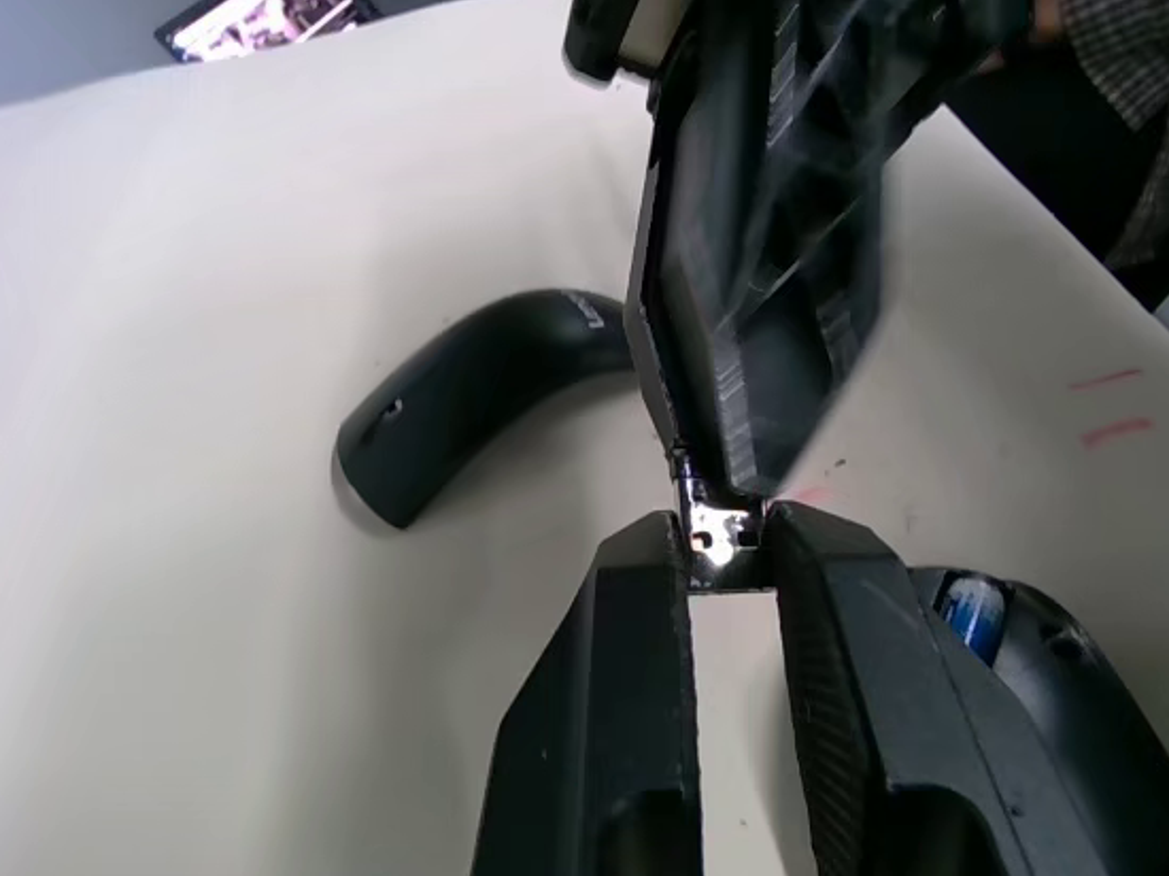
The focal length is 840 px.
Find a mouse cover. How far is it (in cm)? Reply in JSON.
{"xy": [477, 398], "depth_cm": 26.4}
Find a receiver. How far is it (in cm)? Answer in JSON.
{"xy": [713, 532], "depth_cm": 9.7}
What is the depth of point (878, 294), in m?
0.106
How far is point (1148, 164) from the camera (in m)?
0.765
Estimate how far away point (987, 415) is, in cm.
24.8
